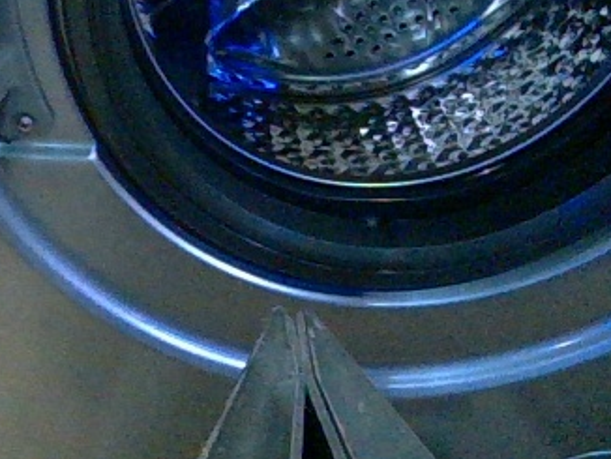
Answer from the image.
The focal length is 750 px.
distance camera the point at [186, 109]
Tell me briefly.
Depth: 19.3 in.

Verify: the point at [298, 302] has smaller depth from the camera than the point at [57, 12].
nope

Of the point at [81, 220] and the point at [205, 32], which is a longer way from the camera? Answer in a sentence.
The farther one is the point at [205, 32].

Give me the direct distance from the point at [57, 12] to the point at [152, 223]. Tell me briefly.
Roughly 5.4 in in a straight line.

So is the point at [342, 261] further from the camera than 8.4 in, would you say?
yep

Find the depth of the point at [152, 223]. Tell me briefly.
Looks like 17.3 in.

